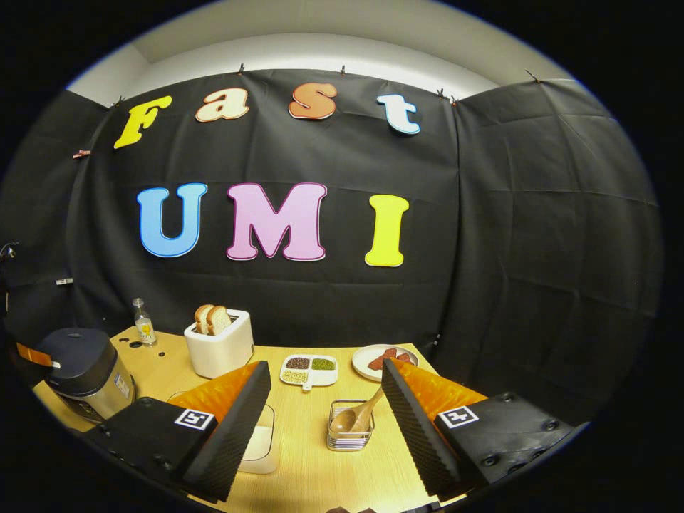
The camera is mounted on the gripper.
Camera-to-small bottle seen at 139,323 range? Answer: about 0.499m
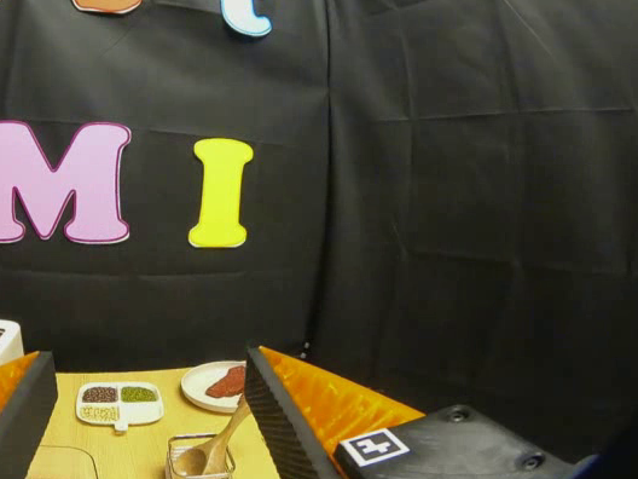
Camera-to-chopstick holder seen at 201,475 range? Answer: about 0.377m
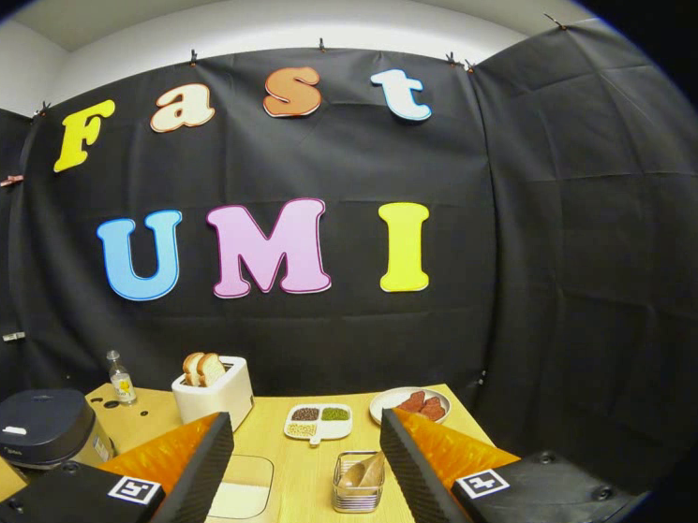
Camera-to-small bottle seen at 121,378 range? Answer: about 0.602m
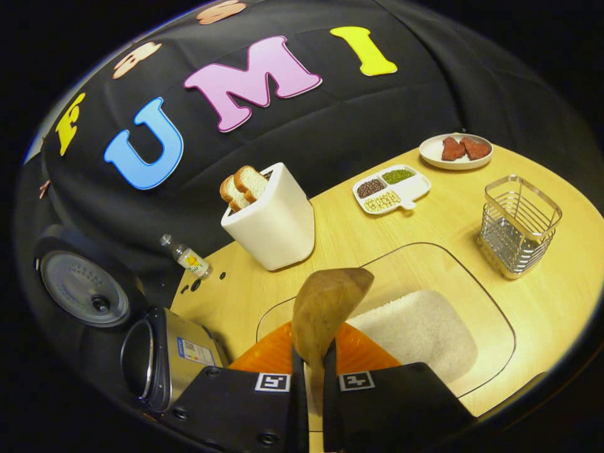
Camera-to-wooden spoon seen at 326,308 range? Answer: about 0.086m
